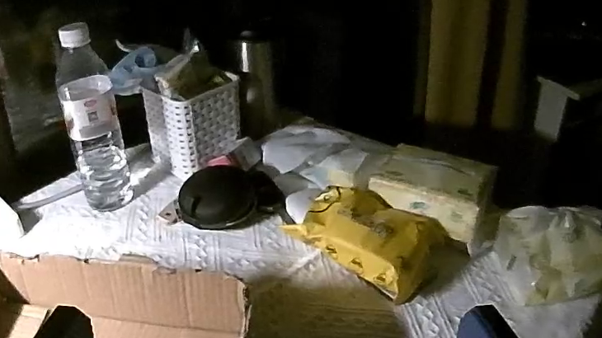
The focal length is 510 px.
Rotating the image by a full turn, which half holds the tissue box at [448, 189], right or left?
Answer: right
Someone sharing the camera's viewpoint is told to glance toward the cardboard box at [168, 330]. With 12 o'clock straight ahead, should they glance nearer 3 o'clock or 9 o'clock?
Answer: 9 o'clock
